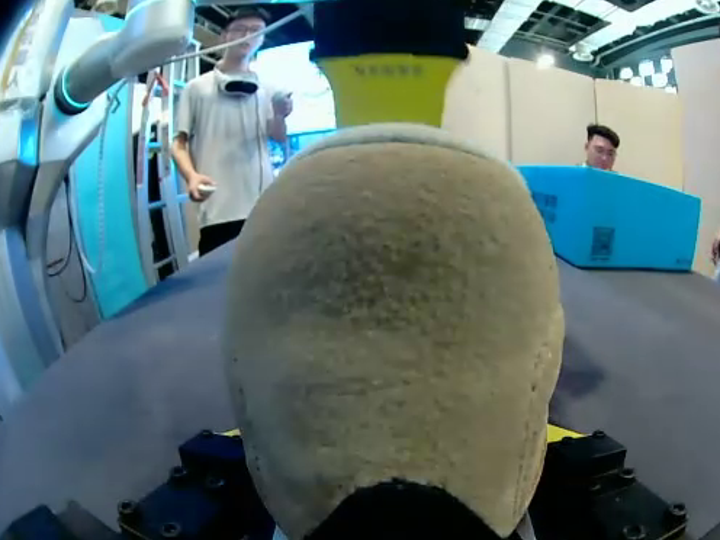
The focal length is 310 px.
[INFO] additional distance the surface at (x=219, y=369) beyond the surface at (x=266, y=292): 140 mm
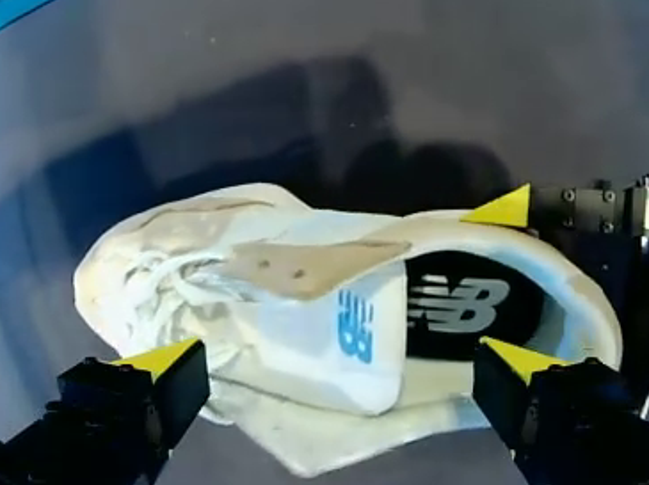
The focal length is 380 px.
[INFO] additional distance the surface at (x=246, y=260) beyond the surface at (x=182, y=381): 39 mm
